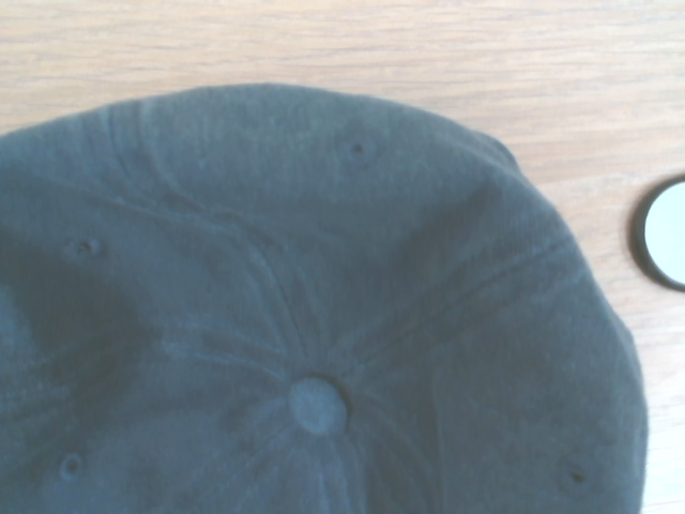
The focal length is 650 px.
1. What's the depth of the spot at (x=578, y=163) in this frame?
19.3 cm
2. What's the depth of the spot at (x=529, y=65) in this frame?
19.5 cm
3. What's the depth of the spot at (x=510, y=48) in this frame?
19.5 cm
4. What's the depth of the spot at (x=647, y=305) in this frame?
19.2 cm
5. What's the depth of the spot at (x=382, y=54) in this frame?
19.2 cm
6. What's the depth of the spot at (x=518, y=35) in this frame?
19.5 cm
